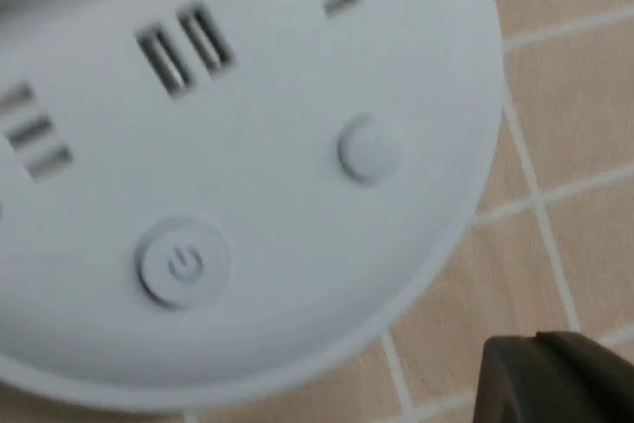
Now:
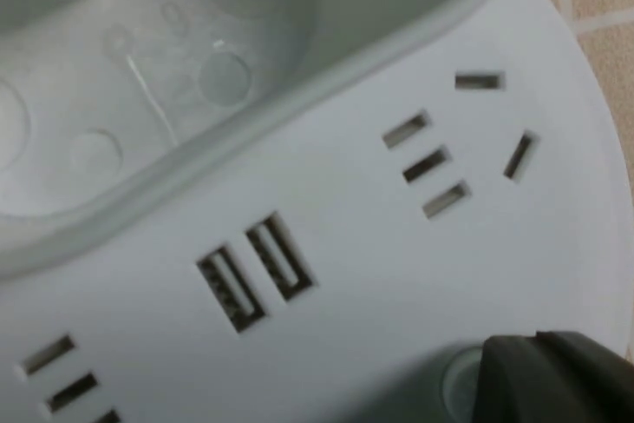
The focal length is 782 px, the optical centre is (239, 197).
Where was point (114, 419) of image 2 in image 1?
[66, 155]
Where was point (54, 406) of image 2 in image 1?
[15, 142]
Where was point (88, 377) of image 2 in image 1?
[44, 119]
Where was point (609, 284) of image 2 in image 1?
[478, 57]
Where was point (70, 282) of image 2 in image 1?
[33, 40]
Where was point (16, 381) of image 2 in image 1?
out of view
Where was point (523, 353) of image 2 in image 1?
on the gripper
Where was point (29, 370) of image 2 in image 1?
out of view
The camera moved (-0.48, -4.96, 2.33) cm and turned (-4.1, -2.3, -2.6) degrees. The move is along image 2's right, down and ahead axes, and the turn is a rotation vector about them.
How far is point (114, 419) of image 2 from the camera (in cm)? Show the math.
In image 1: (66, 155)
Lens distortion: small
Without the rotation = (66, 155) rotated by (4.1, 2.3, 2.6) degrees = (101, 92)
Shift in y = 92 − 419 = -327 px
Pixels from centre = 92 − 197 = -105 px
Depth = (focal length × move down − pixels from centre × move ahead) ÷ shift = (782 × (-4.96) − (-105) × 2.33) ÷ (-327) = (-3878.72 − (-244.65)) ÷ (-327) = -3634.07 ÷ (-327) = 11.1 cm
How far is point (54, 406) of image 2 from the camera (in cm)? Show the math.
In image 1: (15, 142)
Lens distortion: small
Without the rotation = (15, 142) rotated by (4.1, 2.3, 2.6) degrees = (51, 77)
Shift in y = 77 − 406 = -329 px
Pixels from centre = 77 − 197 = -120 px
Depth = (focal length × move down − pixels from centre × move ahead) ÷ shift = (782 × (-4.96) − (-120) × 2.33) ÷ (-329) = (-3878.72 − (-279.6)) ÷ (-329) = -3599.12 ÷ (-329) = 10.9 cm
